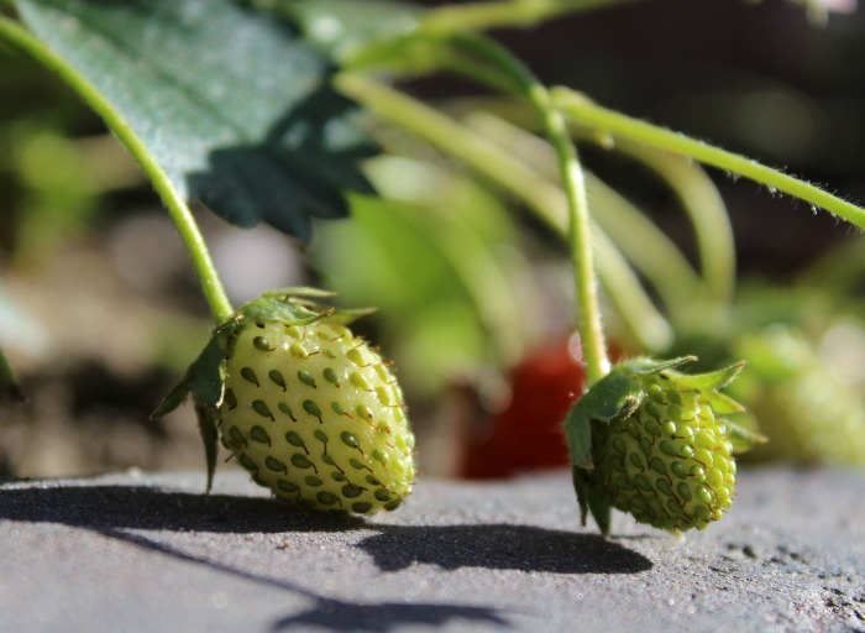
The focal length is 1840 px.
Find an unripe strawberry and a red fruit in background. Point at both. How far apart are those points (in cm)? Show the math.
Unripe strawberry: at (312, 408), depth ≈ 12.8 cm
Red fruit in background: at (529, 417), depth ≈ 20.7 cm
Gap in the image plane ≈ 2.0 cm
Depth gap = 20.7 − 12.8 = 7.9 cm
Distance = √(gap in the image plane² + depth gap²) = √(2.0² + 7.9²) = 8.1 cm
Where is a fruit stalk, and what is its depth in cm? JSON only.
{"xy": [570, 192], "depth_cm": 14.9}
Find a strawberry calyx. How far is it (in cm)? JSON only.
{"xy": [223, 344], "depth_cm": 12.9}
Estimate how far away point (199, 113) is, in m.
0.163
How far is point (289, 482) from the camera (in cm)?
13.0
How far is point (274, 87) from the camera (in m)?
0.173
